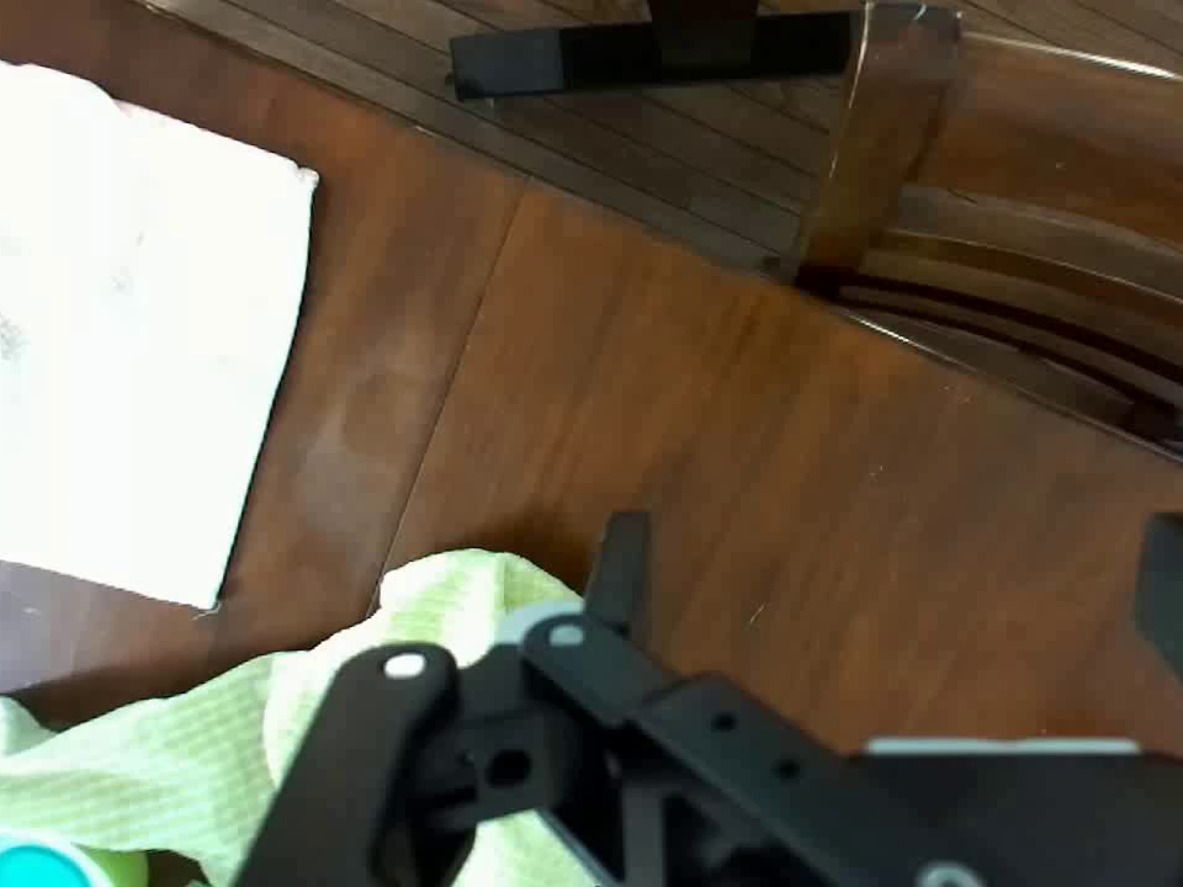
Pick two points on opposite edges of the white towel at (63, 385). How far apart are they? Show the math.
Physical size ≈ 27.8 cm
Opposite edges: (19, 563), (134, 105)
Size in pixels = √((134 − 19)² + (563 − 105)²) = 472 px
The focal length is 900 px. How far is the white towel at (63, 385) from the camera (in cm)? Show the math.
Distance from the camera = focal length × physical size ÷ size in pixels = 900 × 27.8 ÷ 472 = 53.0 cm
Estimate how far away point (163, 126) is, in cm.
49.5
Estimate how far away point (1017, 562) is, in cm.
53.4
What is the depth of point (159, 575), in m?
0.541
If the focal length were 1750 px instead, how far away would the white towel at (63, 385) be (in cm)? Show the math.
Distance from the camera = focal length × physical size ÷ size in pixels = 1750 × 27.8 ÷ 472 = 103.1 cm
